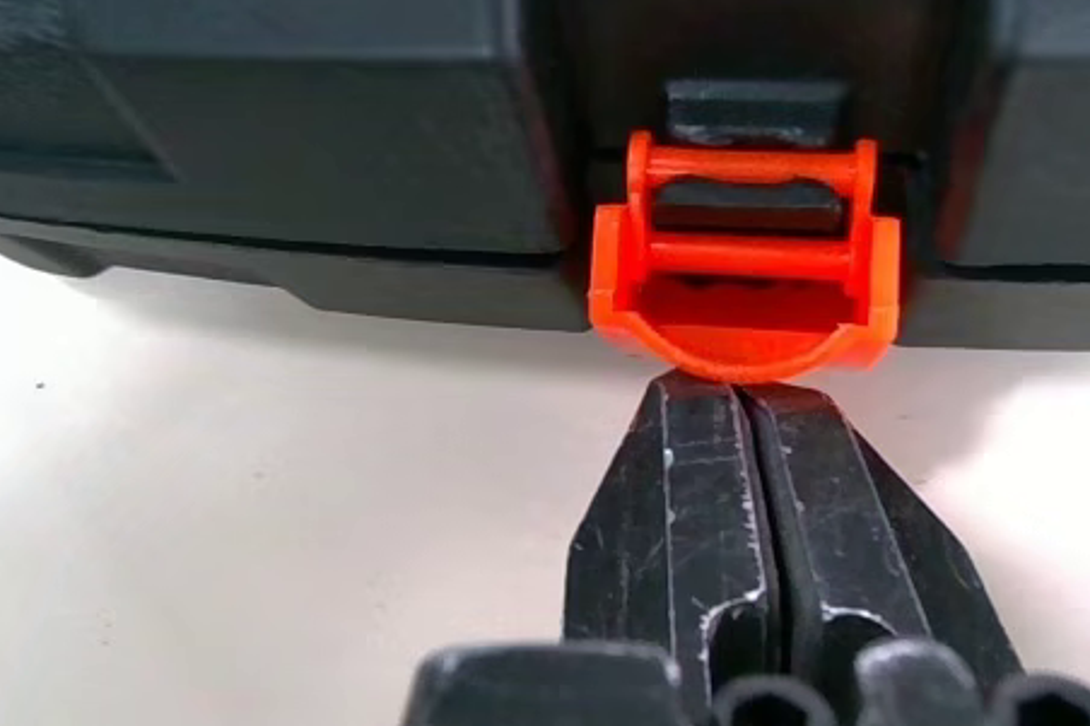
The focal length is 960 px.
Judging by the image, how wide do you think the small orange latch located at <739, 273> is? approximately 26 millimeters
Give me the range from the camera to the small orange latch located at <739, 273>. approximately 85 millimeters
